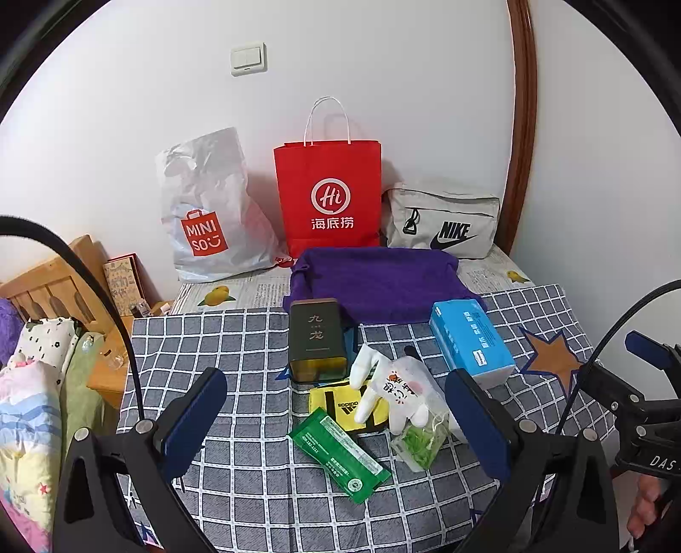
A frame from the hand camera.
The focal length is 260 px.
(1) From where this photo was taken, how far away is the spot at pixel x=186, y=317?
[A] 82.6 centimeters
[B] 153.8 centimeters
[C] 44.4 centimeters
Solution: [C]
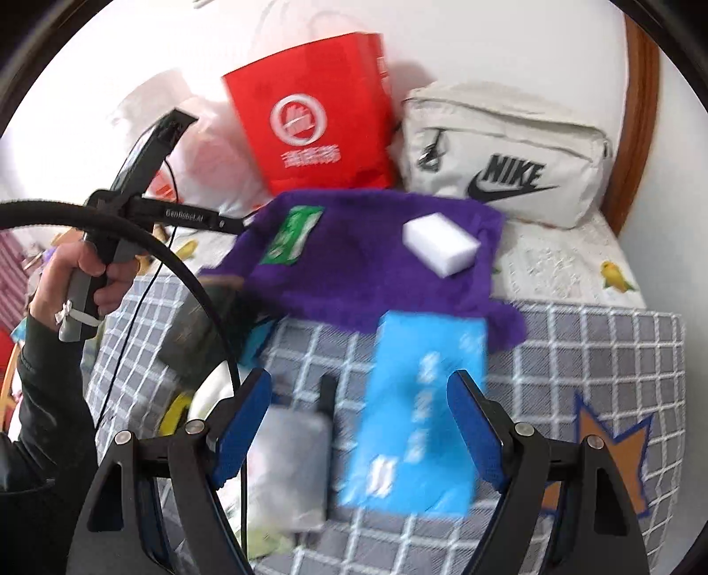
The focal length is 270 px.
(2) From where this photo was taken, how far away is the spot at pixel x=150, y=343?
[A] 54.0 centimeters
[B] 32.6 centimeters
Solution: [B]
